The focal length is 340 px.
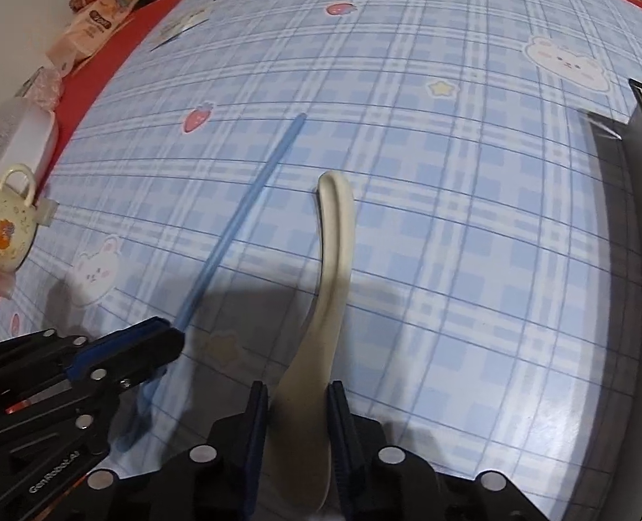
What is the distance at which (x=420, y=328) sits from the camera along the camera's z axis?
134 mm

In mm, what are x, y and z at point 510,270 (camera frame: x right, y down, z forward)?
(82, 2, 131)

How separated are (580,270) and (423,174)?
0.287 feet

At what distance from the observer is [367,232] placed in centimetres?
15.6

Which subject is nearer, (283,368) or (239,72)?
(283,368)

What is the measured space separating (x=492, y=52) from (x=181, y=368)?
0.901ft

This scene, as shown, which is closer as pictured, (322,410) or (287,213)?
(322,410)

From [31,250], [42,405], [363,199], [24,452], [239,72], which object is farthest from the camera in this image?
[31,250]

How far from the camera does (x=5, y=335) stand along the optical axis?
24.3 cm

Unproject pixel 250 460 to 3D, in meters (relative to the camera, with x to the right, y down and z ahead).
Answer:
(-0.017, 0.050, 0.073)

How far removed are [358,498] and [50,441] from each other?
109mm

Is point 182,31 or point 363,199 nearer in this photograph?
point 363,199

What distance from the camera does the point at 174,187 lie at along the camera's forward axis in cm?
21.1

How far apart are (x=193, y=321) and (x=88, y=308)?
0.104 metres

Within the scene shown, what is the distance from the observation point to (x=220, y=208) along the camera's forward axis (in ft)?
0.621

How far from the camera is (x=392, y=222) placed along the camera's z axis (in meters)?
0.155

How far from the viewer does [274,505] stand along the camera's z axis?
0.397 feet

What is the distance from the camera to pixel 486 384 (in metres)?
0.117

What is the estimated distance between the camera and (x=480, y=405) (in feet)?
0.377

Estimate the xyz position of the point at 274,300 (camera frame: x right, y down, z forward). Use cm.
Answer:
(-2.2, 1.9, 15.8)

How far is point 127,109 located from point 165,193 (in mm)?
165

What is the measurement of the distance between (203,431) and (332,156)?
15.7cm

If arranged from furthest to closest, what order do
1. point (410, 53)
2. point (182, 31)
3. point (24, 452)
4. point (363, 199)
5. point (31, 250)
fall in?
point (182, 31)
point (31, 250)
point (410, 53)
point (363, 199)
point (24, 452)
